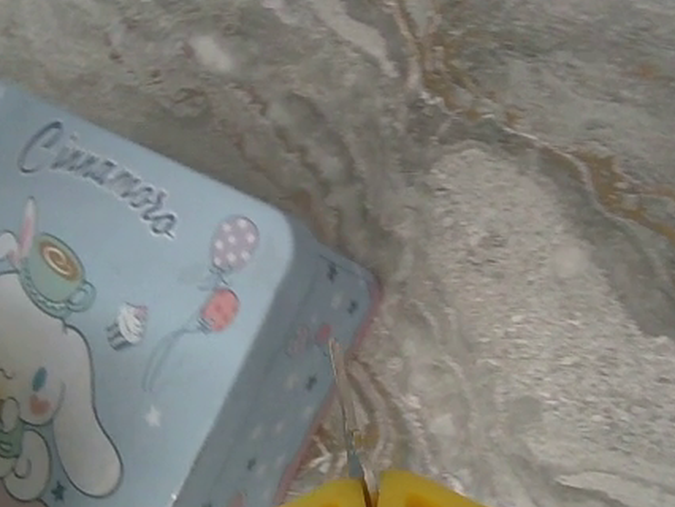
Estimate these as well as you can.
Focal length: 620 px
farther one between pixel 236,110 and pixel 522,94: pixel 236,110
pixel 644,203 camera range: 20.9 cm
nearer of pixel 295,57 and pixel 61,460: pixel 61,460
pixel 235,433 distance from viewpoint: 18.4 cm
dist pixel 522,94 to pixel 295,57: 10.7 cm
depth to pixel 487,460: 20.9 cm
